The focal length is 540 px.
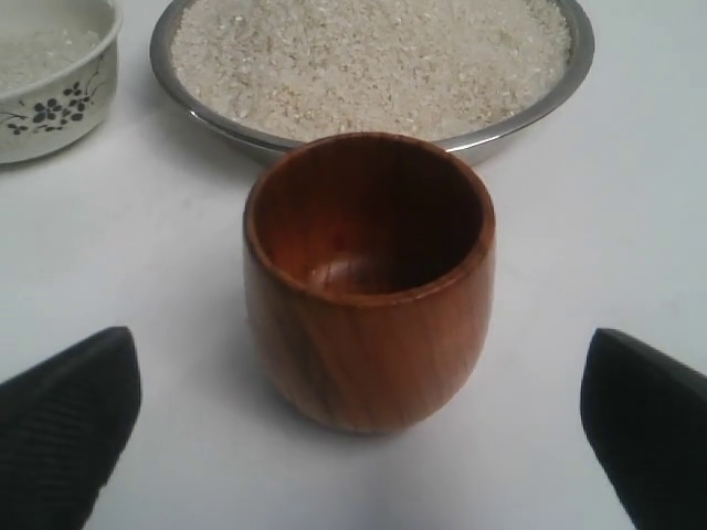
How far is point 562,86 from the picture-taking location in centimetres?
26.2

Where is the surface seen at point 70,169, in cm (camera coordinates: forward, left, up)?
(28.2, 14.5, 3.8)

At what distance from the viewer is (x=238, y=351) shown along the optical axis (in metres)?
0.209

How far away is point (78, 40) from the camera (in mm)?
303

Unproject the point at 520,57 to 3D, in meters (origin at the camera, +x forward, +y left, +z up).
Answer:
(0.283, -0.086, 0.096)

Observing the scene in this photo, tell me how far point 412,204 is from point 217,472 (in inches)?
4.28

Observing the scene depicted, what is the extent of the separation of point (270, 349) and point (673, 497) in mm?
102

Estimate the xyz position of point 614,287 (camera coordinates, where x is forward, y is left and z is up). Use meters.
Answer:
(0.226, -0.108, -0.018)

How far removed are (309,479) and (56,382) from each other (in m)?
0.116

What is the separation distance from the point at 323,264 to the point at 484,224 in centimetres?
7.2

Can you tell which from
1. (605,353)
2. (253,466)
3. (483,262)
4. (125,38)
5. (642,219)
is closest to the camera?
(605,353)

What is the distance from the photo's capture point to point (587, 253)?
0.784 ft

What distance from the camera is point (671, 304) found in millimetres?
220

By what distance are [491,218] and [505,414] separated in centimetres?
8.4

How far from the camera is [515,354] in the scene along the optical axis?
206 mm

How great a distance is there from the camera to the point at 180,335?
0.704ft

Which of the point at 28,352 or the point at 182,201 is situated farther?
the point at 182,201

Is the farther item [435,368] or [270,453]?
[270,453]

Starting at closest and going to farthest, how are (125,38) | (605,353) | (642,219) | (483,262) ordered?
(605,353) → (483,262) → (642,219) → (125,38)

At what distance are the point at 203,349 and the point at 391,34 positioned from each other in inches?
7.04

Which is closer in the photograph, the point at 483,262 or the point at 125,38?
the point at 483,262

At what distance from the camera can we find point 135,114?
31.4cm

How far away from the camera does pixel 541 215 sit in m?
0.255
